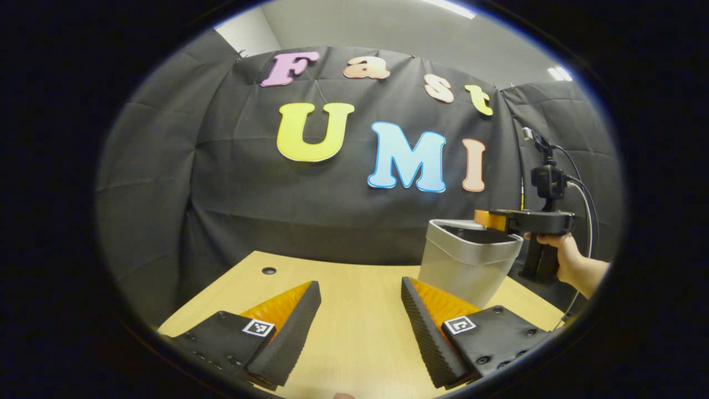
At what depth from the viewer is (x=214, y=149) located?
0.653m

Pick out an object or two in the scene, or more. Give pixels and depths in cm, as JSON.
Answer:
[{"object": "desk", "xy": [354, 337], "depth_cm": 32.2}, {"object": "pale wood worktop", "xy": [354, 298], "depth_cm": 50.1}]

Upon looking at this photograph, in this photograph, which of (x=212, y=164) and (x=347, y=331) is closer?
(x=347, y=331)

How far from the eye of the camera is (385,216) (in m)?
0.749

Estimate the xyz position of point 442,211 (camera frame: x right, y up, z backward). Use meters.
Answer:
(0.418, -0.038, -0.767)

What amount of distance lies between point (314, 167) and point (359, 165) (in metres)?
0.188

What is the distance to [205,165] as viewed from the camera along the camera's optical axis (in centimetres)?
65.8

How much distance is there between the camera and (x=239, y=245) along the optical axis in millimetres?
733

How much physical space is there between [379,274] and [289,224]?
45.2cm

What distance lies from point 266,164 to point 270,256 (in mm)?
476

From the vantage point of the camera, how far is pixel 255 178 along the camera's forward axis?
698 millimetres

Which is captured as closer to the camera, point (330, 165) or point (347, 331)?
point (347, 331)

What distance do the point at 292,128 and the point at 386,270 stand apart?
0.810 meters

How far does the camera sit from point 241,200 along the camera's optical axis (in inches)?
27.68

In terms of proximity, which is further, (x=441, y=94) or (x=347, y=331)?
(x=441, y=94)

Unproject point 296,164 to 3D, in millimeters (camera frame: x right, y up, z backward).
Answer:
(-247, 193, -708)

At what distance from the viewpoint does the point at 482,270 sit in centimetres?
27.2

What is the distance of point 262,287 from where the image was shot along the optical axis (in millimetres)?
491
